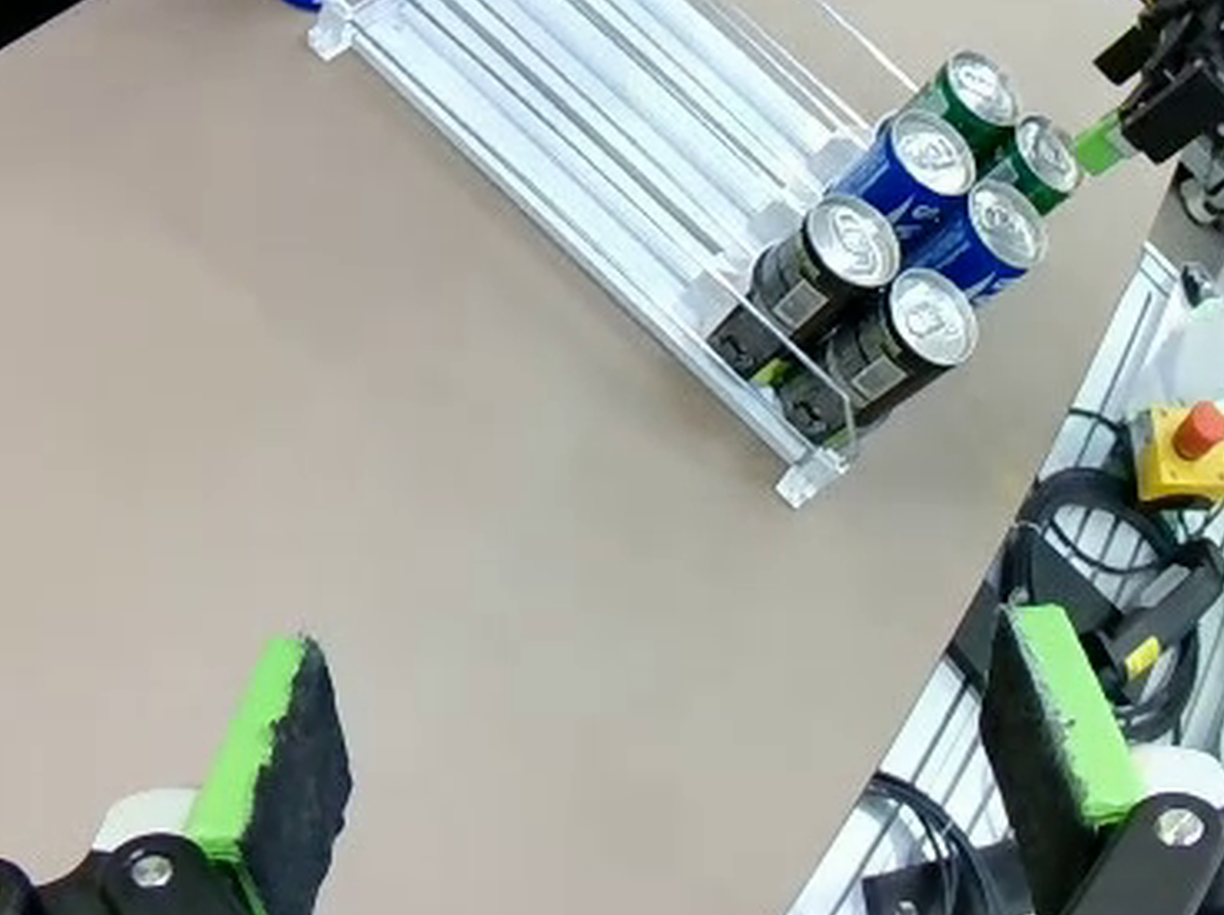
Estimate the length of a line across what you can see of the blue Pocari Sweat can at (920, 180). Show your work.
True size ≈ 5.9 cm
Edges: (873, 141), (960, 213)
Size in pixels = √((960 − 873)² + (213 − 141)²) = 113 px
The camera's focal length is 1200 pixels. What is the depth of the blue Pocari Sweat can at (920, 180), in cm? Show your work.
Distance = focal length × true size ÷ size in pixels = 1200 × 5.9 ÷ 113 = 62.7 cm
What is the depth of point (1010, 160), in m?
0.639
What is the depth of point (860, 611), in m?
0.624
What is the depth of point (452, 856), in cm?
49.2
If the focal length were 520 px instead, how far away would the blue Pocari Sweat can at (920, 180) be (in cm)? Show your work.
Distance = focal length × true size ÷ size in pixels = 520 × 5.9 ÷ 113 = 27.2 cm
